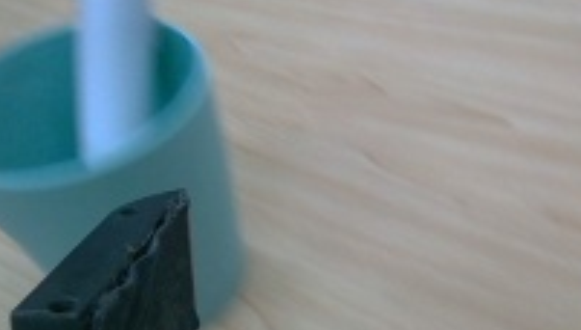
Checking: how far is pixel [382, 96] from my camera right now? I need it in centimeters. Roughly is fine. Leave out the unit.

34

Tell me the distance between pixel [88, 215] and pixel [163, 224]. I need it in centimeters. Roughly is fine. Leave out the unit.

12

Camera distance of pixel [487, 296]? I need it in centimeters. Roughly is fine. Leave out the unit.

24

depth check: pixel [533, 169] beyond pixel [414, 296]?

yes

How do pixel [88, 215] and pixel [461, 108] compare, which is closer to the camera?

pixel [88, 215]

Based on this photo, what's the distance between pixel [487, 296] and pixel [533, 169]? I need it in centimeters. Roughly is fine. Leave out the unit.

8

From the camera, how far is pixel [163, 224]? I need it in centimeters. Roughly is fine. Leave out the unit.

9

